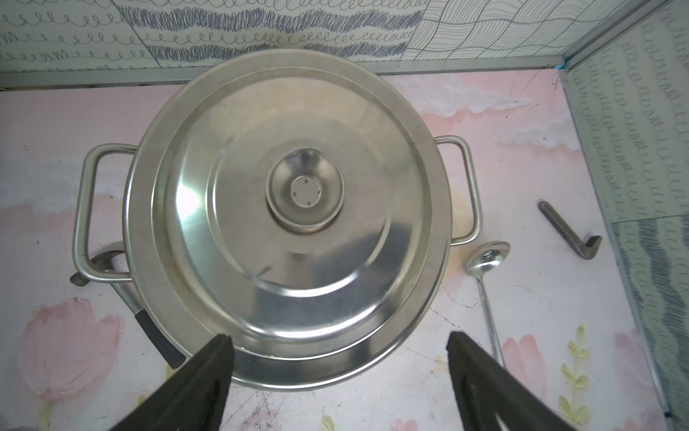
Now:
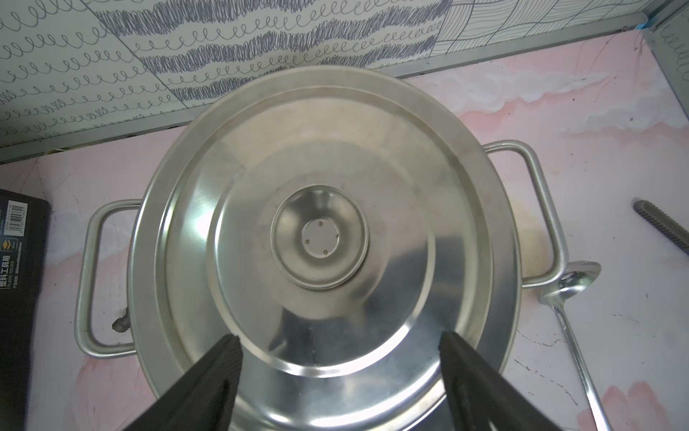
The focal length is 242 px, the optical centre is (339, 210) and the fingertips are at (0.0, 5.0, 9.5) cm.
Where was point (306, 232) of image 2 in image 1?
[294, 186]
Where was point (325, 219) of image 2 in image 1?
[310, 178]
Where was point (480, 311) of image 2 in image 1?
[416, 268]
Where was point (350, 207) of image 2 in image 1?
[332, 169]
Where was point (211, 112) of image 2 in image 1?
[209, 74]
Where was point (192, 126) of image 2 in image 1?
[190, 85]
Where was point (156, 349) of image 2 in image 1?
[153, 277]
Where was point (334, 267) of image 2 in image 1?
[314, 216]
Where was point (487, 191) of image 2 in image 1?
[434, 172]
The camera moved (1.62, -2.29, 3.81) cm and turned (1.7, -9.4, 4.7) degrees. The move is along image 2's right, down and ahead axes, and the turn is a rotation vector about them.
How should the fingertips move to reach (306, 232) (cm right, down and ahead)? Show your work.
Same point in image 1: (294, 186)
Lens distortion: small, but non-square pixels can throw off triangulation
Depth ≈ 15.4 cm
Right of the camera = (x - centre x) · depth / focal length = (306 - 339) · 15.4 / 242 = -2.1 cm
Down from the camera = (y - centre y) · depth / focal length = (232 - 210) · 15.4 / 242 = 1.4 cm
Offset = (right, down, depth) - fingertips = (-2.1, 1.4, 15.4) - (0.0, 5.0, 9.5) = (-2.1, -3.6, 5.9) cm
If I closed now, would that point be between the fingertips? no
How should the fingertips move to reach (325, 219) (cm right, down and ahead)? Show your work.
Same point in image 1: (310, 178)
Lens distortion: small, but non-square pixels can throw off triangulation
Depth ≈ 15.5 cm
Right of the camera = (x - centre x) · depth / focal length = (325 - 339) · 15.5 / 242 = -0.9 cm
Down from the camera = (y - centre y) · depth / focal length = (219 - 210) · 15.5 / 242 = 0.6 cm
Offset = (right, down, depth) - fingertips = (-0.9, 0.6, 15.5) - (0.0, 5.0, 9.5) = (-0.9, -4.4, 6.0) cm
If I closed now, would that point be between the fingertips? no
